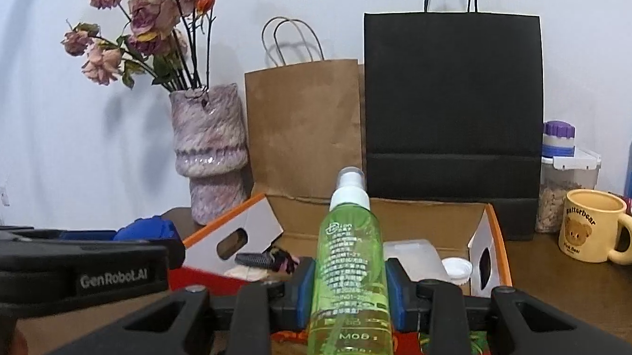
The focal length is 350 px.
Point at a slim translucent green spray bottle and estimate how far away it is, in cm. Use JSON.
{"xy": [350, 277], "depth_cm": 11.9}
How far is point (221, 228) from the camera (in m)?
0.411
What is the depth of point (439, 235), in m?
0.459
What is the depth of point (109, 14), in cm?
61.8
